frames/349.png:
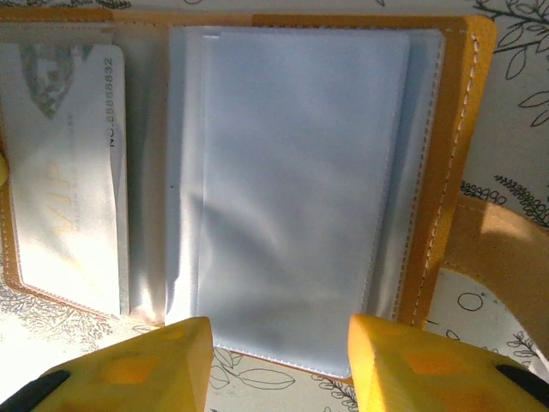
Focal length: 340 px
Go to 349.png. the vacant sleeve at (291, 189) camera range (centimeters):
9.1
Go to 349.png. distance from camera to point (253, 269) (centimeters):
9.9
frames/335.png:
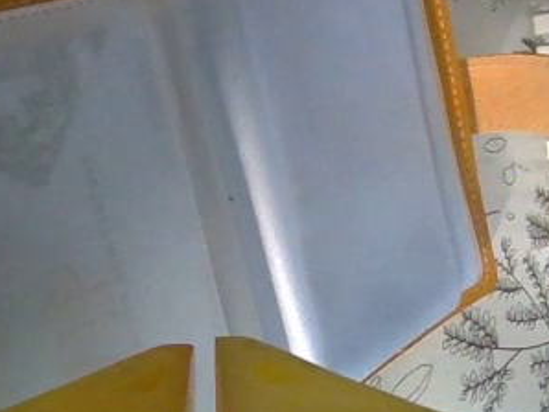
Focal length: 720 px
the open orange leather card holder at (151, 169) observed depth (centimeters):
12.9
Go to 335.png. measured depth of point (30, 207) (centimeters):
11.3
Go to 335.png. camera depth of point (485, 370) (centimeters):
21.6
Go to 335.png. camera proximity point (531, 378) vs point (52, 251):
point (52, 251)
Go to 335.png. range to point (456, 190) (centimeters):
19.0
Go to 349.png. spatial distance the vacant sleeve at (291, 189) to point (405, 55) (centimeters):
4.3
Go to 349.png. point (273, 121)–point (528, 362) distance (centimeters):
9.7
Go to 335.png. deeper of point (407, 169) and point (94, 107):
point (407, 169)
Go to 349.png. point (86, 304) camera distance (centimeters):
12.5
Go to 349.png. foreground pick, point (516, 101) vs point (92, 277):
point (516, 101)
